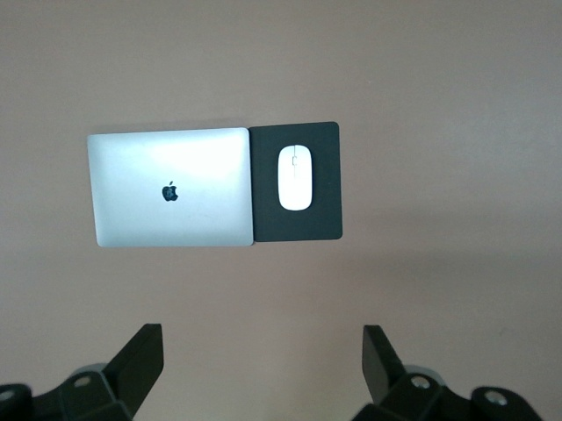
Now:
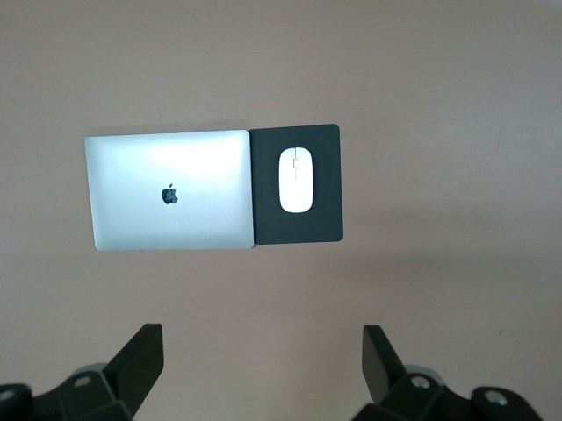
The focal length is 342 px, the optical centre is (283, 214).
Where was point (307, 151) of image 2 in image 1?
[307, 148]
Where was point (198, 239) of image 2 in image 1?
[198, 236]
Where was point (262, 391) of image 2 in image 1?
[262, 389]
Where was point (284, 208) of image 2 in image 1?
[283, 205]
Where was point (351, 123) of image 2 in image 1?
[351, 120]
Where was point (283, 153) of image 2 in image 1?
[282, 150]
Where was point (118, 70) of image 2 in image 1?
[120, 69]
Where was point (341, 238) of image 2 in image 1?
[340, 235]
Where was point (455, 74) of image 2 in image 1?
[456, 72]
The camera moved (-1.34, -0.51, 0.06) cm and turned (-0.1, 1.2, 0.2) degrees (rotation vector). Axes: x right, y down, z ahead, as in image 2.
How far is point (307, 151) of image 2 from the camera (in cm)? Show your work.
Match in image 1: (307, 148)
Lens distortion: small
Without the rotation = (307, 148) rotated by (0.1, -1.2, -0.2) degrees = (300, 147)
Disparity in x = 300 - 307 = -7 px, too small to triangulate
Estimated depth: about 59.0 cm
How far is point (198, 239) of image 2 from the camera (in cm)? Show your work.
Match in image 1: (198, 236)
Lens distortion: small
Without the rotation = (198, 236) rotated by (0.1, -1.2, -0.2) degrees = (190, 236)
Disparity in x = 190 - 198 = -8 px, too small to triangulate
Estimated depth: about 62.4 cm
